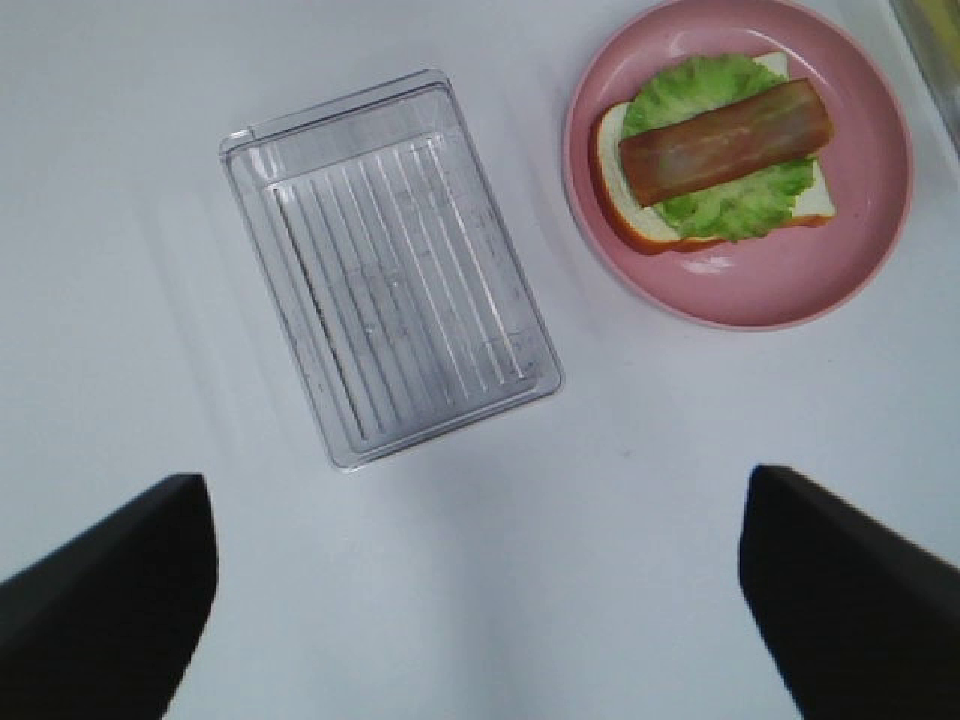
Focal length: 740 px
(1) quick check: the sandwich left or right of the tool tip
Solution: For the sandwich, it's right.
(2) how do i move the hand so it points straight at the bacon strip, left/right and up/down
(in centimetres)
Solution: Shift it 16.7 cm to the right and 2.4 cm up.
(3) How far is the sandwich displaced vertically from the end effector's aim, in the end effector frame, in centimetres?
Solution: Approximately 0.8 cm up.
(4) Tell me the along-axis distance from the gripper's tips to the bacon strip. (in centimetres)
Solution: 34.3 cm more.
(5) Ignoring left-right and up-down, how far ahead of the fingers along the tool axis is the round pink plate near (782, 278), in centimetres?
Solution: 33.2 cm or so.
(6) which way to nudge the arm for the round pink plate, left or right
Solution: I'm going with right.
